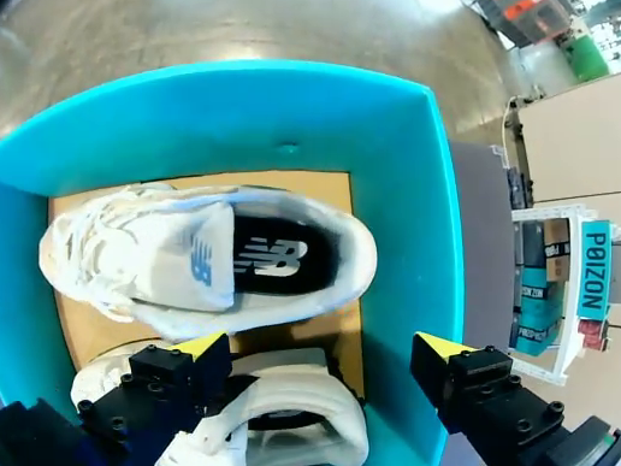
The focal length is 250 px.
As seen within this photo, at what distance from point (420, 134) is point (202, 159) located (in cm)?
16.4

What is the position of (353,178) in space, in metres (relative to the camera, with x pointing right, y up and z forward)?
(0.042, 0.054, 0.246)

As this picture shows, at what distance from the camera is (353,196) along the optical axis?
0.817 ft

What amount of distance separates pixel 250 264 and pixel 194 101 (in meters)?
0.121

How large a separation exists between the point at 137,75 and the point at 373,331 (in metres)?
0.266

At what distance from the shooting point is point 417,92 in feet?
0.416

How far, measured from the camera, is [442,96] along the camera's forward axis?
132.7 centimetres

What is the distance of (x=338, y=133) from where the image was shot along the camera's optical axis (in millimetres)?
174

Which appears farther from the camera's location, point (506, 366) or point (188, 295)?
point (188, 295)

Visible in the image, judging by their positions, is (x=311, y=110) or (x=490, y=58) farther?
(x=490, y=58)

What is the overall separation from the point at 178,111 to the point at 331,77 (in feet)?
0.288

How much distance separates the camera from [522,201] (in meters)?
1.014

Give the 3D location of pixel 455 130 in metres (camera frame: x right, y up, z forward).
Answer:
(0.909, 0.664, 1.328)

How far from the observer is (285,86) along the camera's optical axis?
0.119 m

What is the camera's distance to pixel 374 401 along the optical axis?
22.7cm

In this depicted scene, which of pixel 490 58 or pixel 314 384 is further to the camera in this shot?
pixel 490 58

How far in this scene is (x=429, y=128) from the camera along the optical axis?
0.131 metres
